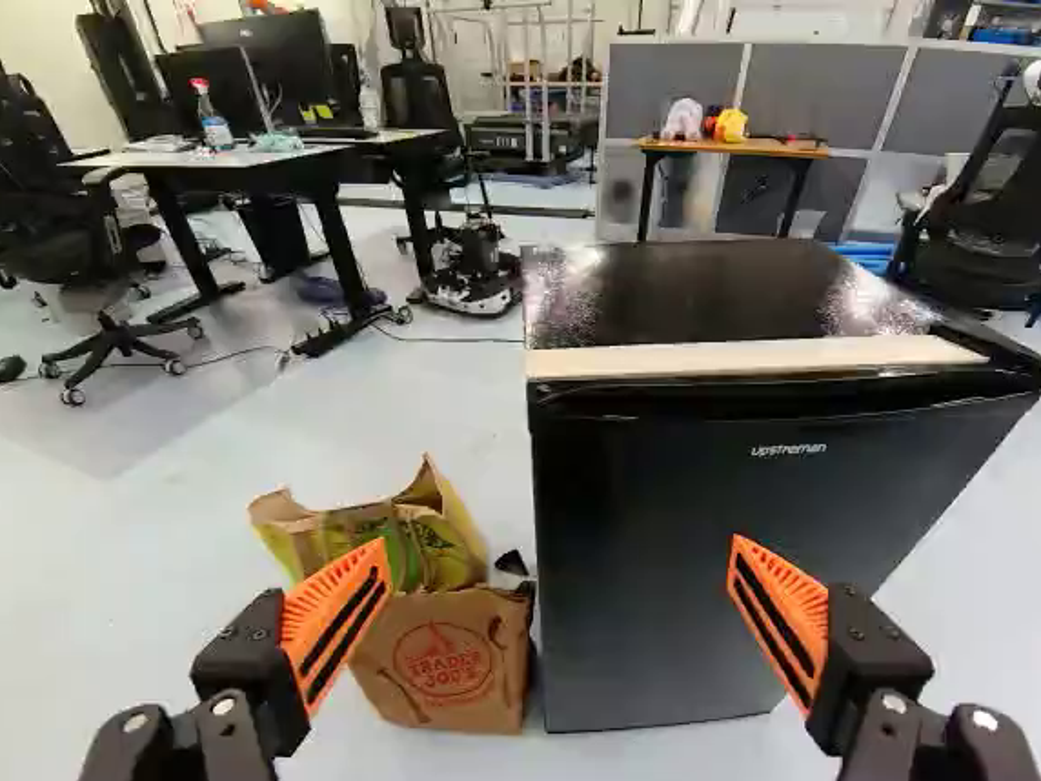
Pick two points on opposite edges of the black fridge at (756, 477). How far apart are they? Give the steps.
Real size: about 43.5 cm
Edges: (534, 490), (979, 466)
Size in the image = sqrt((979 - 534)^2 + (490 - 466)^2) = 446 px
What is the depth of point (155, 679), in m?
0.91
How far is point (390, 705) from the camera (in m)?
0.81
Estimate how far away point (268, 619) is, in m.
0.13
